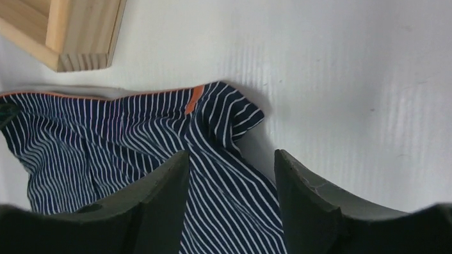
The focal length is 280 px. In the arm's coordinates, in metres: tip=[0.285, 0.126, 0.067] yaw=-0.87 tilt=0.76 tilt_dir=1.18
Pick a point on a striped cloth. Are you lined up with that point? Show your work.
Striped cloth: at (88, 142)
Spot straight below the gripper: (266, 128)
Offset right in the picture ≈ -0.178 m
Offset up in the picture ≈ -0.030 m
Picture right, in the arm's axes = (cos(yaw), sin(yaw)) = (cos(-0.87), sin(-0.87)) = (0.645, -0.764)
Picture up, in the arm's axes = (-sin(yaw), cos(yaw)) = (0.764, 0.645)
Move = offset right * picture right + offset up * picture up = -0.178 * (0.645, -0.764) + (-0.030) * (0.764, 0.645) = (-0.138, 0.117) m
Goal = tip + move = (0.285, 0.126) + (-0.138, 0.117) = (0.147, 0.243) m
Distance to move = sqrt((-0.138)^2 + 0.117^2) = 0.181 m
Lined up (within 0.02 m)? 0.181 >= 0.02, so no
